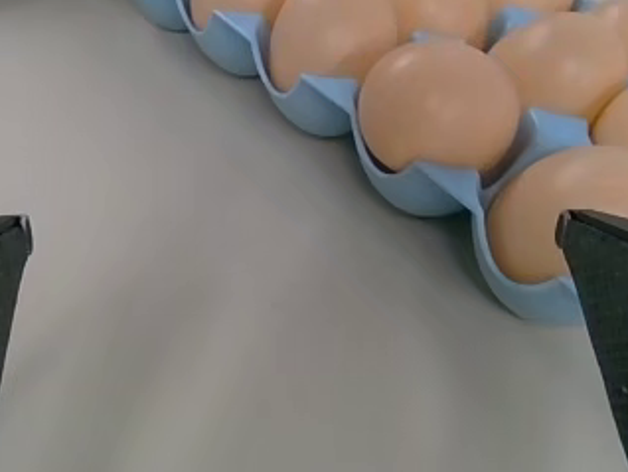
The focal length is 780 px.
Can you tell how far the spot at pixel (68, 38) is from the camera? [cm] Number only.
32.3

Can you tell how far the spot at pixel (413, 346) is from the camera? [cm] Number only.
21.7

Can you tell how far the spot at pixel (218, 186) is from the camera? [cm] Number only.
26.5

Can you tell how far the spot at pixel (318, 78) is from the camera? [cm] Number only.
24.8

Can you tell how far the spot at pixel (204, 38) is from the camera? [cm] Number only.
27.4

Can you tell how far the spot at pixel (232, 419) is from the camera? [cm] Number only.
18.9

